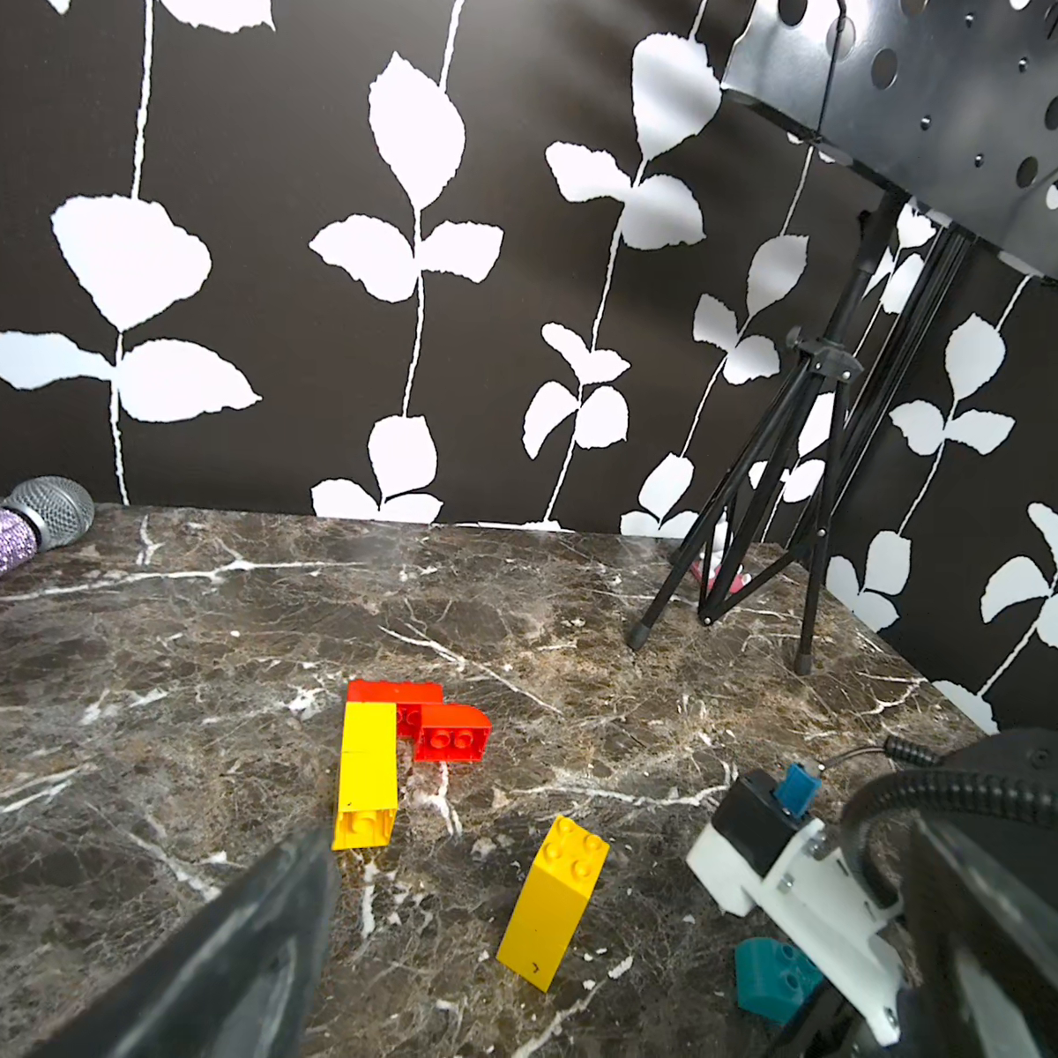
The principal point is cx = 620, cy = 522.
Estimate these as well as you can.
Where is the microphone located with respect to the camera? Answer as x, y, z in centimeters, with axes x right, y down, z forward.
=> [-40.5, -0.1, 44.0]
